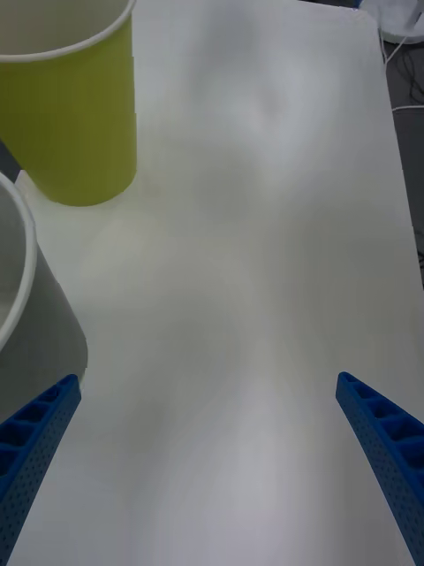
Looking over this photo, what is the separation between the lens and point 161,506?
13.95 inches

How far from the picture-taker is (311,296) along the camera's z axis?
46.9cm

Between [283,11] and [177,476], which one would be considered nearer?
[177,476]

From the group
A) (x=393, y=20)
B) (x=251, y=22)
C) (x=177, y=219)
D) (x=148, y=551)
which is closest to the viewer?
(x=148, y=551)

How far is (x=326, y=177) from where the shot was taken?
1.848 feet

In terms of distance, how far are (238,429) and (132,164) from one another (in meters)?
0.389

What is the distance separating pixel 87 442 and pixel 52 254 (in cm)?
24.6

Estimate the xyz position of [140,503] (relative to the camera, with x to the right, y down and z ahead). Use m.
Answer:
(-0.073, 0.225, 0.354)

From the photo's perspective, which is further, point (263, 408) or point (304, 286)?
point (304, 286)

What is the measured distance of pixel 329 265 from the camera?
0.492 m

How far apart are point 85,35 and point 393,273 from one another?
0.525m

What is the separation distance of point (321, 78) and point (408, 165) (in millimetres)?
1263

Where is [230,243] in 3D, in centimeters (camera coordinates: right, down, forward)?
(2.8, -5.9, 49.6)

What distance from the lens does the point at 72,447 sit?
1.220 feet

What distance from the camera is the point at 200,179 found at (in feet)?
1.779

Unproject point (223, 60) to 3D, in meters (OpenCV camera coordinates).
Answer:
(0.024, -0.438, 0.672)

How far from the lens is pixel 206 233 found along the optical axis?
50.0 cm

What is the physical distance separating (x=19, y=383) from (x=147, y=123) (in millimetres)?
484

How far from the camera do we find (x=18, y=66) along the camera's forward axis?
290 mm

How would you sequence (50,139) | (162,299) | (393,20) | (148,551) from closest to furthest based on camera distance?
(148,551) < (50,139) < (162,299) < (393,20)

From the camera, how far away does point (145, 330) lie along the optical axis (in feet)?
1.419

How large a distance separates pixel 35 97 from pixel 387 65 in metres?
2.330

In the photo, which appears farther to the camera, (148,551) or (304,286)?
(304,286)
